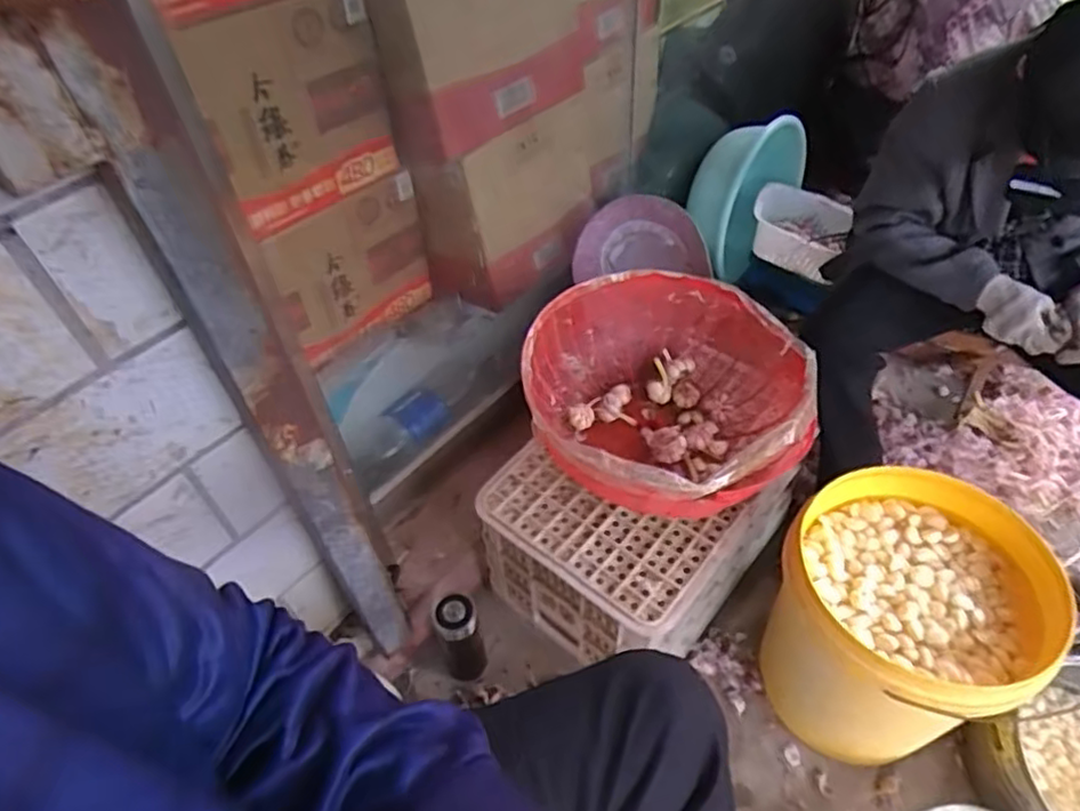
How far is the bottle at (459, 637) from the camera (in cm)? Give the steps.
Endpoints: (449, 594), (469, 681)
Actual size ≈ 15.7 cm
Size in pixels = √((469 − 449)² + (681 − 594)²) = 89 px
Focal length ≈ 690 px
Distance from the camera = focal length × actual size / size in pixels = 690 × 15.7 / 89 = 121.7 cm
